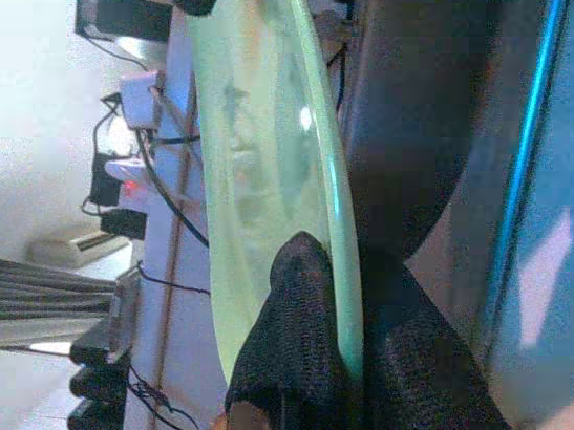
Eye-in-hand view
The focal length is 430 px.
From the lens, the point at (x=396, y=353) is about 2.4 inches away.
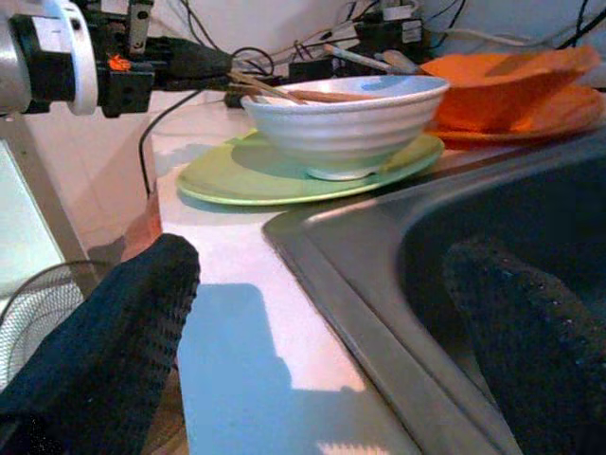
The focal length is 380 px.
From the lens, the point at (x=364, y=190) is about 10.5 inches away.
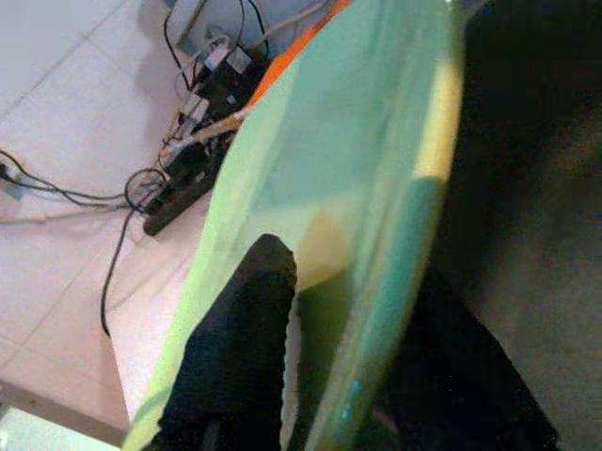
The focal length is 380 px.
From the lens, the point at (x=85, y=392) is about 31.3 inches away.
